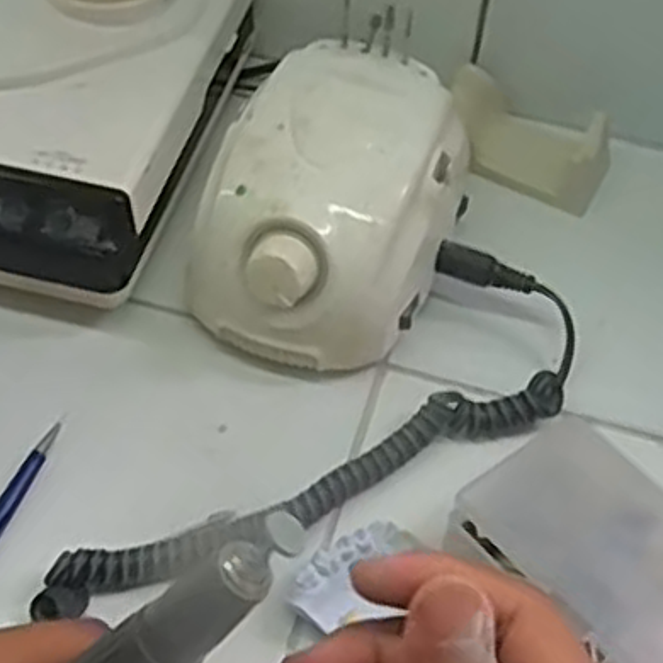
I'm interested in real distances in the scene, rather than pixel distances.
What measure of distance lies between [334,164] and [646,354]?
0.17 metres

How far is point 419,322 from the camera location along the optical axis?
1.576 ft

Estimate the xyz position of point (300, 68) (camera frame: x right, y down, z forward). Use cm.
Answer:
(-1.4, -12.0, 46.0)

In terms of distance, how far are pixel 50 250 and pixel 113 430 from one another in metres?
0.08

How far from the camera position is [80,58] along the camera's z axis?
479mm

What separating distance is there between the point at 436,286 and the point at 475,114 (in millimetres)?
120

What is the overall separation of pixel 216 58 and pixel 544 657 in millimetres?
357

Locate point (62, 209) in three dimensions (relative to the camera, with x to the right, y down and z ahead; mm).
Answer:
(-115, -52, 430)

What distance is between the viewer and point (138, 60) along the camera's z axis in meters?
0.48

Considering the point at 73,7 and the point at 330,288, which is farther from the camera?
the point at 73,7

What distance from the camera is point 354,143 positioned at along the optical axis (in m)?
0.43

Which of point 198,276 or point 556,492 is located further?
point 198,276

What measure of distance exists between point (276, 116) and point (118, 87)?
0.275 feet

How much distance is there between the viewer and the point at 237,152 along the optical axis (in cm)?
44.0

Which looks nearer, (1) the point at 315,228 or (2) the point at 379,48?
(1) the point at 315,228

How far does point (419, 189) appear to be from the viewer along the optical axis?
438mm

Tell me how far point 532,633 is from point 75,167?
289 mm

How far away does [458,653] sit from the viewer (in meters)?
0.22

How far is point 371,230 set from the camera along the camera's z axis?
0.42 meters

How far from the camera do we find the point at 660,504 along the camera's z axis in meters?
0.39

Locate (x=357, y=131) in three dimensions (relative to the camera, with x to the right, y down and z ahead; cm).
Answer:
(1.1, -8.6, 43.4)
